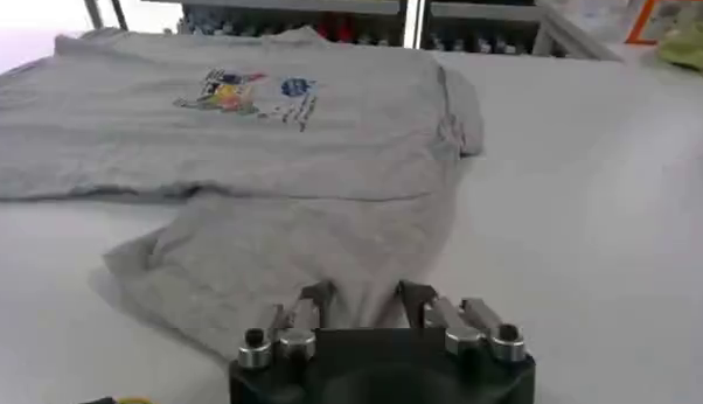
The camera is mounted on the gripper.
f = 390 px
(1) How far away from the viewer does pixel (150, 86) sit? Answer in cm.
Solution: 46.4 centimetres
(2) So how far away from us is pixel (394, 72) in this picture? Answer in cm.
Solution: 51.5 centimetres
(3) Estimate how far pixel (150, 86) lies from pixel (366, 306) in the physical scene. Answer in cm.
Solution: 40.0 centimetres
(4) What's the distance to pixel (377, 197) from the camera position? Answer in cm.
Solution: 30.0 centimetres
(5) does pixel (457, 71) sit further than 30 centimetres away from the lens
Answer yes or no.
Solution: yes
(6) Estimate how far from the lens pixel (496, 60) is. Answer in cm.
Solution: 58.0 centimetres
